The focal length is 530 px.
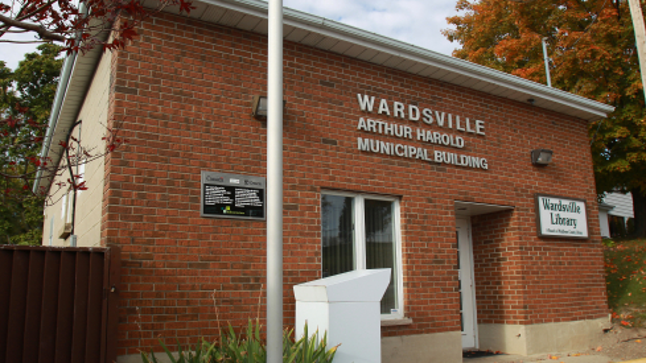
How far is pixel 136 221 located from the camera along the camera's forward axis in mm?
5712

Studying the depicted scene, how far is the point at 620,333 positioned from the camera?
9856 mm

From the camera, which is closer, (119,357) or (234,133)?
(119,357)

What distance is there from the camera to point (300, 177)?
22.8 ft

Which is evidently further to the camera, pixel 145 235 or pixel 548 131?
pixel 548 131

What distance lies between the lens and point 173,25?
21.0 ft

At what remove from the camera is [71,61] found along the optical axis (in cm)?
758

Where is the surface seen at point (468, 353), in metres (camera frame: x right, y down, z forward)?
(2.49, 2.95, 9.10)

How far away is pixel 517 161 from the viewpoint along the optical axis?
31.1ft

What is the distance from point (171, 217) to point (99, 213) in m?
1.04

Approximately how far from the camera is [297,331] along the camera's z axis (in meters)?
6.01

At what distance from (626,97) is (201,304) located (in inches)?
600

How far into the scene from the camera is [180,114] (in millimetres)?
6249

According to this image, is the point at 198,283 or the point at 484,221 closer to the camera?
the point at 198,283

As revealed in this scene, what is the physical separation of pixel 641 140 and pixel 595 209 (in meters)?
6.89

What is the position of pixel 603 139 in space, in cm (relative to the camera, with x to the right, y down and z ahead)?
(828, -124, 1603)

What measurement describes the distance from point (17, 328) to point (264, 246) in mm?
2769

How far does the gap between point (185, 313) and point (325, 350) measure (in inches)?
63.7

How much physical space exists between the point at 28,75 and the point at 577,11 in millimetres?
22278

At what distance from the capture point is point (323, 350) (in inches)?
205

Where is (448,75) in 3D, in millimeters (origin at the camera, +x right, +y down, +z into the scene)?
(2027, -1707, 8721)

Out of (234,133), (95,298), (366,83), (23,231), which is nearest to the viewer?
(95,298)

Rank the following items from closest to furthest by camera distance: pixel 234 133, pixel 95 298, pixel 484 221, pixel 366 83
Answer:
pixel 95 298
pixel 234 133
pixel 366 83
pixel 484 221
